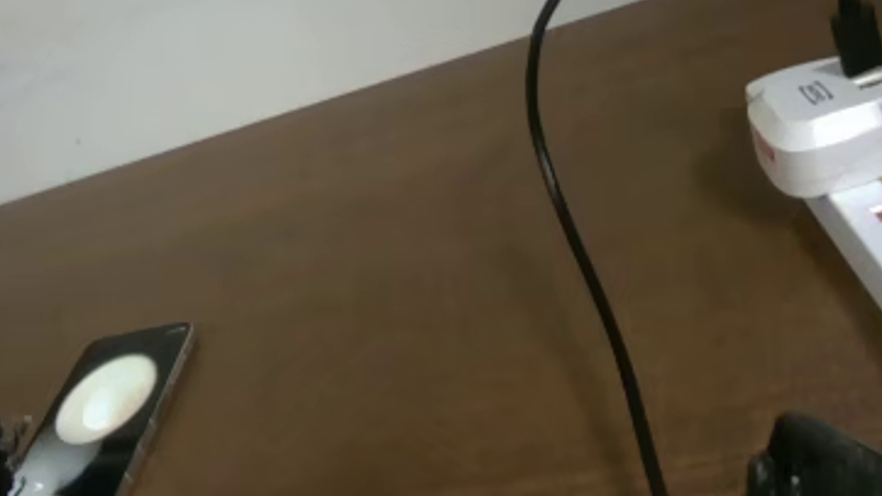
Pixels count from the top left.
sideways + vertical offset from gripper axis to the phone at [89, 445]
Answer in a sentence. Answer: The sideways and vertical offset from the gripper's axis to the phone at [89, 445] is 14.6 cm to the left and 21.6 cm down.
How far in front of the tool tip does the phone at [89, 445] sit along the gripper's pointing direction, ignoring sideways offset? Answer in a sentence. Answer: Ignoring sideways offset, the phone at [89, 445] is ahead of the fingertips along the approach axis by 21.6 cm.
